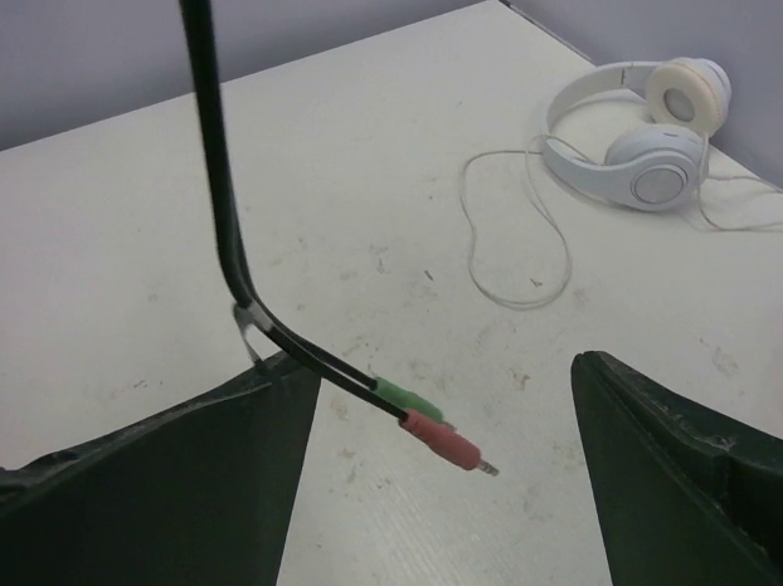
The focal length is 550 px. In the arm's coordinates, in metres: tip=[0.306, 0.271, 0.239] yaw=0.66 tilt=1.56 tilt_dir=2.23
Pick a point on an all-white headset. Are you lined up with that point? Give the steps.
All-white headset: pixel (648, 176)
Where the gripper would land if lowered straight down: (442, 571)
Gap right in the picture ≈ 0.181 m
Gap up in the picture ≈ 0.306 m
Picture right, in the arm's axes = (cos(yaw), sin(yaw)) = (cos(0.66), sin(0.66)) = (0.790, 0.613)
Picture up, in the arm's axes = (-sin(yaw), cos(yaw)) = (-0.613, 0.790)
Move = gap right * picture right + gap up * picture up = 0.181 * (0.790, 0.613) + 0.306 * (-0.613, 0.790) = (-0.045, 0.353) m
New position = tip + move = (0.306, 0.271) + (-0.045, 0.353) = (0.261, 0.624) m
Distance to move = sqrt((-0.045)^2 + 0.353^2) = 0.356 m
Lined up (within 0.02 m)? 0.356 >= 0.02, so no
